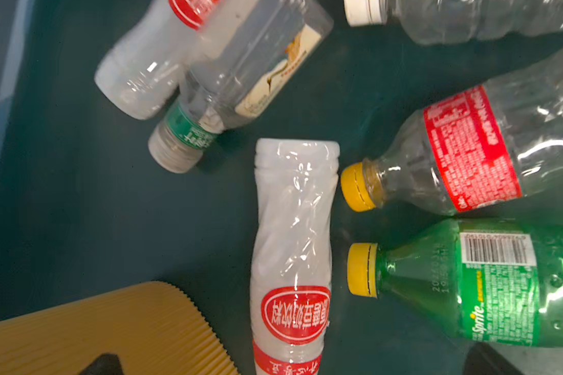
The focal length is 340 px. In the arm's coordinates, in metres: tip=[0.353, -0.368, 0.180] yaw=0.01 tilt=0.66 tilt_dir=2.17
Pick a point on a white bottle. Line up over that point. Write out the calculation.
White bottle: at (294, 235)
Going straight down, the gripper lands at: (363, 269)
Error right in the image ≈ -0.040 m
Error up in the image ≈ 0.018 m
Image right, in the arm's axes = (cos(yaw), sin(yaw)) = (cos(0.01), sin(0.01)) = (1.000, 0.010)
Image up, in the arm's axes = (-sin(yaw), cos(yaw)) = (-0.010, 1.000)
Move = error right × image right + error up × image up = -0.040 × (1.000, 0.010) + 0.018 × (-0.010, 1.000) = (-0.040, 0.018) m
New position = tip + move = (0.353, -0.368) + (-0.040, 0.018) = (0.313, -0.350) m
Length of the move = √((-0.040)² + 0.018²) = 0.044 m
Already lined up (within 0.02 m)? 0.044 ≥ 0.02, so no
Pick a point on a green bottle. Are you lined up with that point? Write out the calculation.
Green bottle: at (547, 292)
Going straight down, the gripper lands at: (363, 269)
Error right in the image ≈ 0.088 m
Error up in the image ≈ 0.000 m
Image right, in the arm's axes = (cos(yaw), sin(yaw)) = (cos(0.01), sin(0.01)) = (1.000, 0.010)
Image up, in the arm's axes = (-sin(yaw), cos(yaw)) = (-0.010, 1.000)
Move = error right × image right + error up × image up = 0.088 × (1.000, 0.010) + 0.000 × (-0.010, 1.000) = (0.088, 0.001) m
New position = tip + move = (0.353, -0.368) + (0.088, 0.001) = (0.441, -0.367) m
Length of the move = √(0.088² + 0.001²) = 0.088 m
Lined up (within 0.02 m)? 0.088 ≥ 0.02, so no
